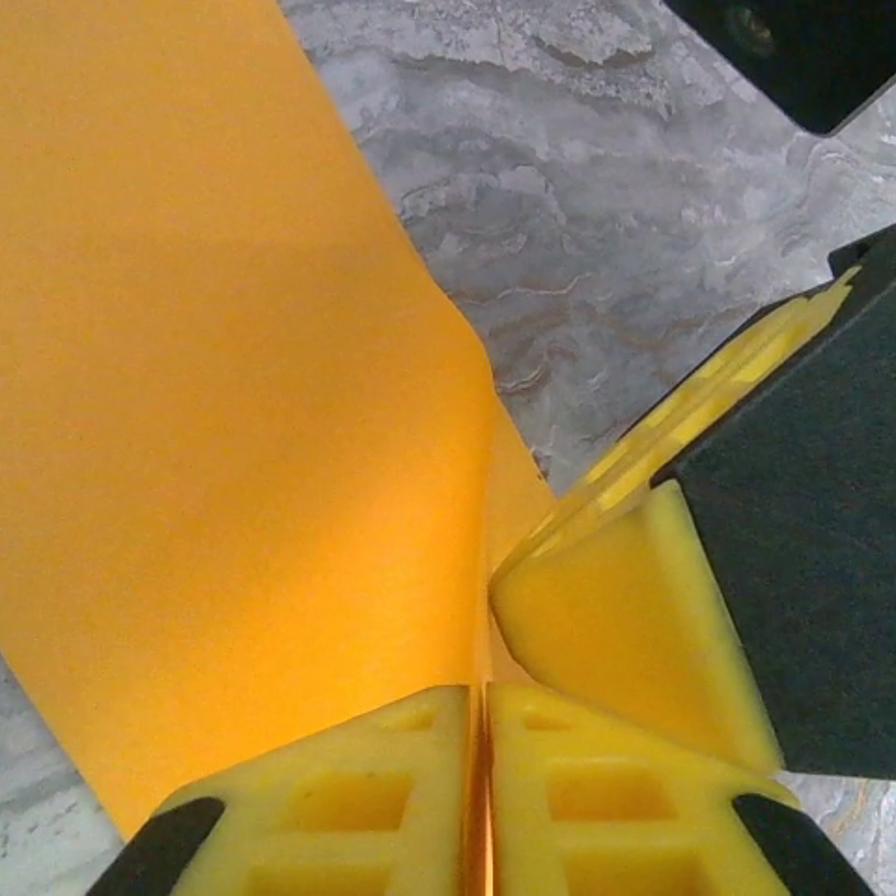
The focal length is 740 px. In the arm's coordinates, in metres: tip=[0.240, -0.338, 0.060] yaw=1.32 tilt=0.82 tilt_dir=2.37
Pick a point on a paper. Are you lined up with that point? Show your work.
Paper: pixel (176, 411)
Spot straight below the gripper: (361, 697)
Gap right in the picture ≈ -0.035 m
Gap up in the picture ≈ 0.048 m
Picture right, in the arm's axes = (cos(yaw), sin(yaw)) = (cos(1.32), sin(1.32)) = (0.248, 0.969)
Picture up, in the arm's axes = (-sin(yaw), cos(yaw)) = (-0.969, 0.248)
Move = gap right × picture right + gap up × picture up = -0.035 × (0.248, 0.969) + 0.048 × (-0.969, 0.248) = (-0.055, -0.022) m
New position = tip + move = (0.240, -0.338) + (-0.055, -0.022) = (0.185, -0.360) m
Length of the move = √((-0.055)² + (-0.022)²) = 0.059 m
Lined up (within 0.02 m)? 0.059 ≥ 0.02, so no
